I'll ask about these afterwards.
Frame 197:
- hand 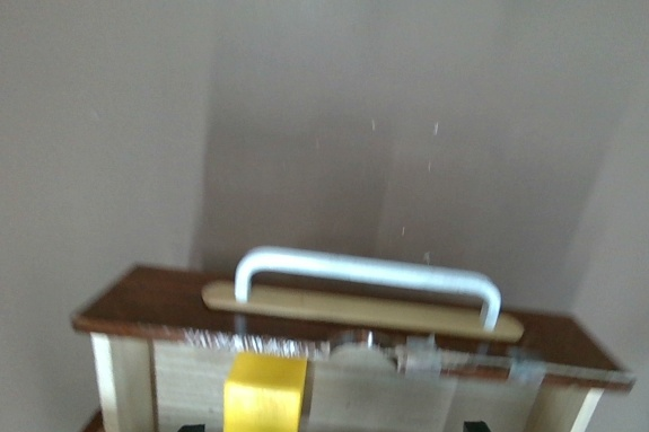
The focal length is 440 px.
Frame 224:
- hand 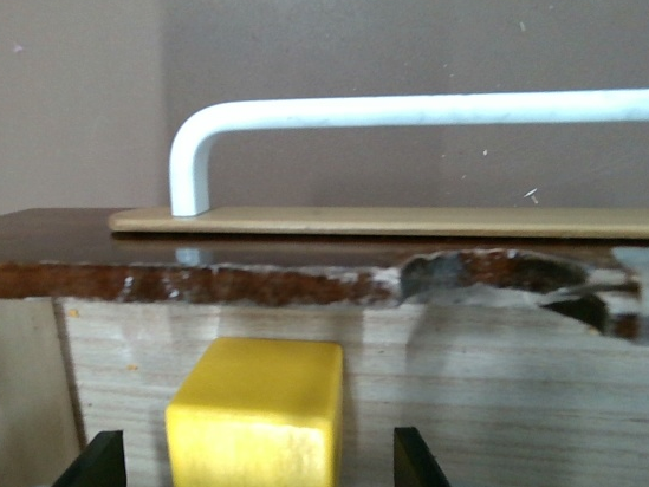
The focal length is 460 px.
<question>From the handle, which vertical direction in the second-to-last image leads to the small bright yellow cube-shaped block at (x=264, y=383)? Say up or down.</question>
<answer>down</answer>
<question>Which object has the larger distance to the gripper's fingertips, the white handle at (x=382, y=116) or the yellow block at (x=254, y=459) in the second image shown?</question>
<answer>white handle</answer>
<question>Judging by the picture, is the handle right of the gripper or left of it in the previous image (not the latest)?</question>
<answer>left</answer>
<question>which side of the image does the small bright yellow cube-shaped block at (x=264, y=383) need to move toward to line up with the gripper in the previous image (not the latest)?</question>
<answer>right</answer>
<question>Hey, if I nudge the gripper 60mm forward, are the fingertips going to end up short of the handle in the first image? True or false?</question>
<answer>true</answer>
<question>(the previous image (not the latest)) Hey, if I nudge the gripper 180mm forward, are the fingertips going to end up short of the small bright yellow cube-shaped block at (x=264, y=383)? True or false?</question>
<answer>false</answer>
